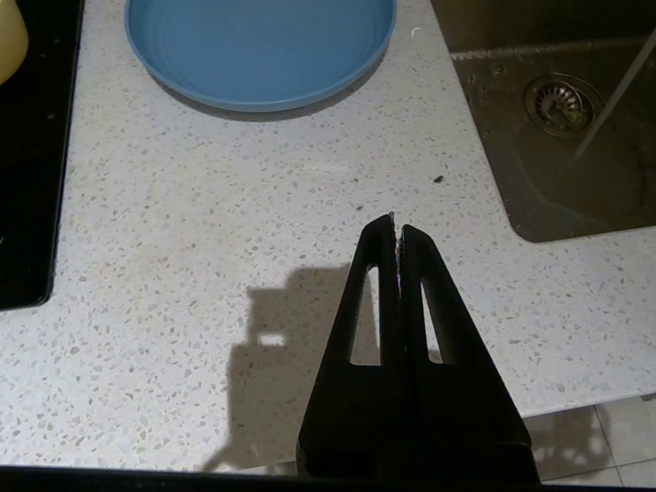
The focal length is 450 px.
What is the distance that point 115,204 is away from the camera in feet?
0.93

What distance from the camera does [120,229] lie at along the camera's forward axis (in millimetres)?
277

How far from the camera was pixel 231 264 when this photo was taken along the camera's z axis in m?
0.27

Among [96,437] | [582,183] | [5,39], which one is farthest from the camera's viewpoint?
[582,183]

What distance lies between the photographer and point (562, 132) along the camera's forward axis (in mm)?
589

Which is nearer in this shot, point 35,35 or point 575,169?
point 35,35

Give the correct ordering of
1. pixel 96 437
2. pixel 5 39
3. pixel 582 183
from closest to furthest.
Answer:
pixel 96 437 < pixel 5 39 < pixel 582 183

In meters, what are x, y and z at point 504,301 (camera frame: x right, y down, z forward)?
(0.104, 0.033, 0.256)

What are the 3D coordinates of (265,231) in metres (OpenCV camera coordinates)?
(-0.039, -0.008, 0.276)

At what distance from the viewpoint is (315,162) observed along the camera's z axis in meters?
0.30

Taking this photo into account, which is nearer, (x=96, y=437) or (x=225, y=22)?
(x=96, y=437)

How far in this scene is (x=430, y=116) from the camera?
12.41 inches

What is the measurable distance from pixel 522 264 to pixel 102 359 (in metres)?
0.25

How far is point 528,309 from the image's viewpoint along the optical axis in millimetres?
254

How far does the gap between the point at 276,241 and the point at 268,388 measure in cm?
8.7

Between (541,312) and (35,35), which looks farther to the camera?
(35,35)

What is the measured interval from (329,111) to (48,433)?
255mm

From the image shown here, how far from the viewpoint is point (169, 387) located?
9.39 inches

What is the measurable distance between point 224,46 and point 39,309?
0.22 meters

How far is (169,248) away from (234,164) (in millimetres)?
70

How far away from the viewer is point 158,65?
0.32 meters

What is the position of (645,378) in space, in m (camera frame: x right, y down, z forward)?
(0.178, 0.074, 0.237)

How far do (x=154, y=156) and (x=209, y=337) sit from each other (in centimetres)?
13.1
